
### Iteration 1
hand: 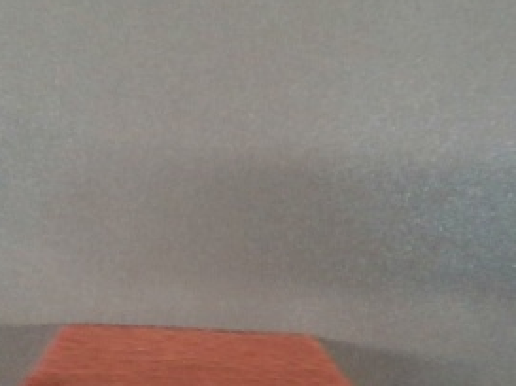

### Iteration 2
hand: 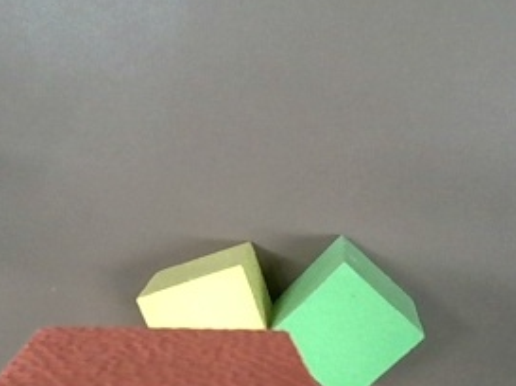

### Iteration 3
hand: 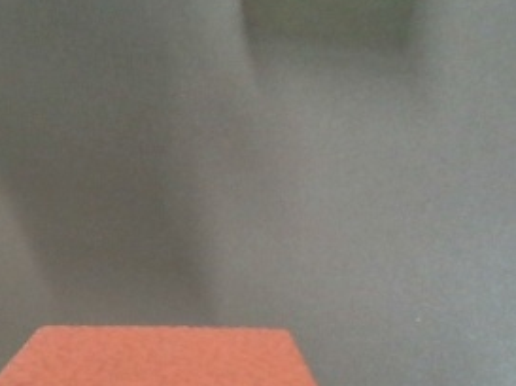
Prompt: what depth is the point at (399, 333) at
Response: 27.2 cm.

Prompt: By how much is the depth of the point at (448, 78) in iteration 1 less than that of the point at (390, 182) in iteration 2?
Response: 26.2 cm.

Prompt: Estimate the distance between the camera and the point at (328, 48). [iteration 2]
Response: 43.3 cm.

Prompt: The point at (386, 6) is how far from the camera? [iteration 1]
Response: 17.9 cm.

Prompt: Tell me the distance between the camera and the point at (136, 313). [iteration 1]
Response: 17.3 cm.

